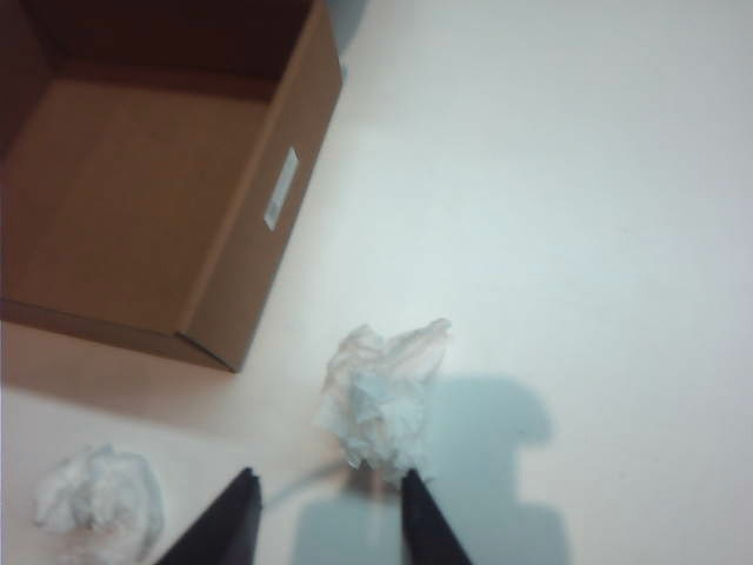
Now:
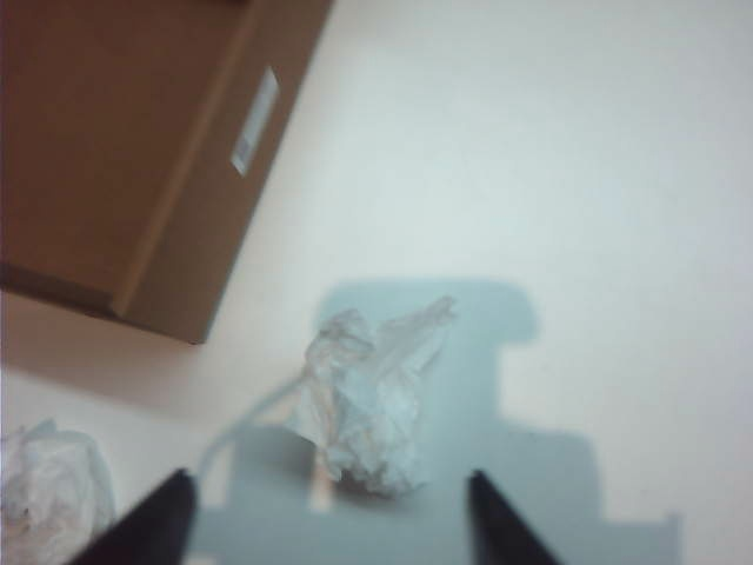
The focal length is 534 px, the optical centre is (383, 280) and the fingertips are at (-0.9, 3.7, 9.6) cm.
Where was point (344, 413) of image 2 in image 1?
[360, 403]
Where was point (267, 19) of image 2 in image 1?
[289, 110]
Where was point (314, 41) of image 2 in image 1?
[326, 128]
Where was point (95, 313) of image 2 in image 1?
[151, 351]
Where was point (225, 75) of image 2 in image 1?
[259, 152]
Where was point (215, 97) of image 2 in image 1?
[252, 167]
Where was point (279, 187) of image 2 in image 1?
[301, 241]
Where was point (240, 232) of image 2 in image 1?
[270, 276]
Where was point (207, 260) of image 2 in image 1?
[245, 297]
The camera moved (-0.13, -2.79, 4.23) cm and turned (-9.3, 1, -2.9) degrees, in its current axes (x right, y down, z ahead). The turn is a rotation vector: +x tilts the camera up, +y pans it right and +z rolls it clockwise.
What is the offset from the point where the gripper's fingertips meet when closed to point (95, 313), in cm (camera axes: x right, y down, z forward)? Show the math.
In image 1: (151, 351)
Lens distortion: small
Corrected for the turn = (151, 351) rotated by (9.3, -1, 2.9) degrees = (140, 252)
Shift in y = 252 - 313 = -61 px
Pixels from centre = 252 - 280 = -28 px
Depth = (focal length * move down - pixels from centre * move ahead) / shift = (534 * (-2.79) - (-28) * 4.23) / (-61) = (-1489.86 - (-118.44)) / (-61) = -1371.42 / (-61) = 22.5 cm
Right of the camera = (x - centre x) * depth / focal length = (95 - 383) * 22.5 / 534 = -12.1 cm
Down from the camera = (y - centre y) * depth / focal length = (313 - 280) * 22.5 / 534 = 1.4 cm
Offset = (right, down, depth) - fingertips = (-12.1, 1.4, 22.5) - (-0.9, 3.7, 9.6) = (-11.2, -2.3, 12.9) cm
Is that point where the fingertips would close? no
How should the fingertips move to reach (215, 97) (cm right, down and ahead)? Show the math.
In image 1: (252, 167)
Lens distortion: small
Corrected for the turn = (252, 167) rotated by (9.3, -1, 2.9) degrees = (244, 64)
Shift in y = 64 - 97 = -33 px
Pixels from centre = 64 - 280 = -216 px
Depth = (focal length * move down - pixels from centre * move ahead) / shift = (534 * (-2.79) - (-216) * 4.23) / (-33) = (-1489.86 - (-913.68)) / (-33) = -576.18 / (-33) = 17.5 cm
Right of the camera = (x - centre x) * depth / focal length = (215 - 383) * 17.5 / 534 = -5.5 cm
Down from the camera = (y - centre y) * depth / focal length = (97 - 280) * 17.5 / 534 = -6.0 cm
Offset = (right, down, depth) - fingertips = (-5.5, -6.0, 17.5) - (-0.9, 3.7, 9.6) = (-4.6, -9.7, 7.9) cm
Is that point where the fingertips would close? no
